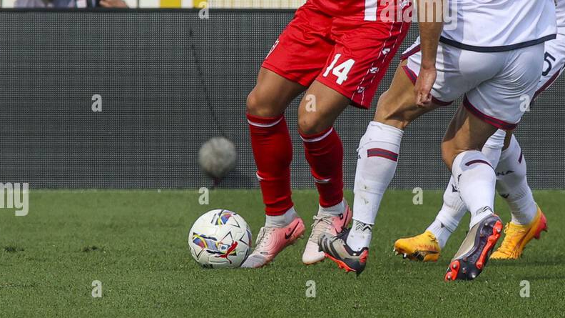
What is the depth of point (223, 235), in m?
6.238
